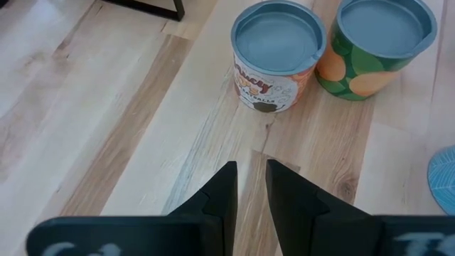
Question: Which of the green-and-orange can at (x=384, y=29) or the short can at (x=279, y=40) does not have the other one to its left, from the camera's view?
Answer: the short can

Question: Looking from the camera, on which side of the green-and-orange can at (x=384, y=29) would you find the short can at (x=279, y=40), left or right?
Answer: left

